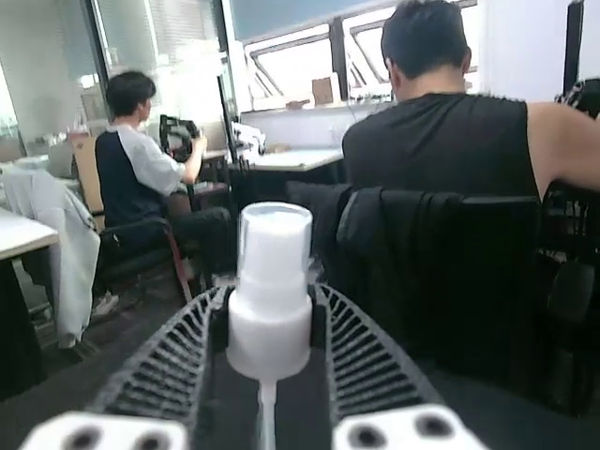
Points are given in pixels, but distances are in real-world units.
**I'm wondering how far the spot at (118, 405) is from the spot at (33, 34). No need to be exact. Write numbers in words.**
Three hundred eight centimetres

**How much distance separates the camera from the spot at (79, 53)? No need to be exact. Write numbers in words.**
Two hundred sixty-seven centimetres

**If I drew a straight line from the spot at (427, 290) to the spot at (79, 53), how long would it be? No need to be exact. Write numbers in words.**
Two hundred seventy-five centimetres

